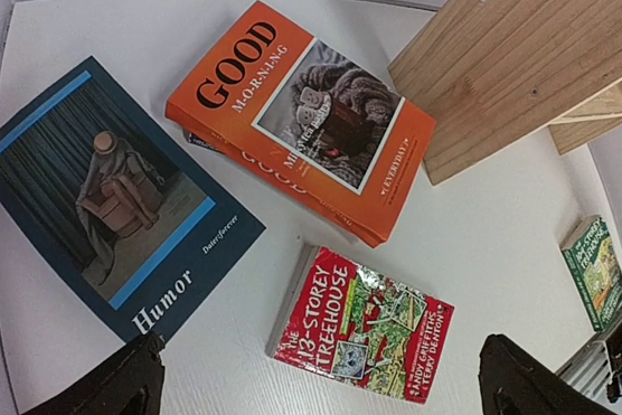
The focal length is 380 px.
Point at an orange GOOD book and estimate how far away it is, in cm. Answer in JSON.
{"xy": [283, 104], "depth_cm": 40.1}
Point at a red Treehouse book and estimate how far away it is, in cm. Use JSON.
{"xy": [352, 326], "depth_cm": 38.7}
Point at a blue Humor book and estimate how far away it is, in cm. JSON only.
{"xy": [131, 223], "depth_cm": 32.0}
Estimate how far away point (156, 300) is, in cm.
30.4
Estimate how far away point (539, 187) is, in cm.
63.1
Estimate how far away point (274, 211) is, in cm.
42.1
